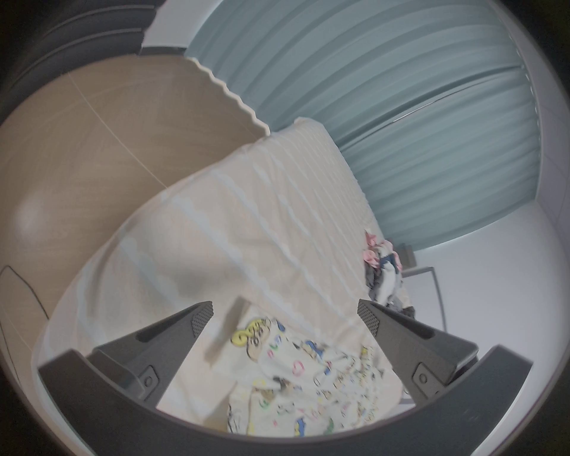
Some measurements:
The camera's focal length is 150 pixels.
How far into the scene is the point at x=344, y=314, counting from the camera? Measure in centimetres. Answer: approximately 33.1 centimetres
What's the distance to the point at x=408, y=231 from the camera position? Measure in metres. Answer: approximately 1.536 metres
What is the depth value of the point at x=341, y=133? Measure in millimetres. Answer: approximately 1087 millimetres
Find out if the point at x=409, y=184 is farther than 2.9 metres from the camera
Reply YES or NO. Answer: NO
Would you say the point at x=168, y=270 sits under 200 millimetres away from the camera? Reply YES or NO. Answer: YES
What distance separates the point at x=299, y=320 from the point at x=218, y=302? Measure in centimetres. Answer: approximately 13.8 centimetres
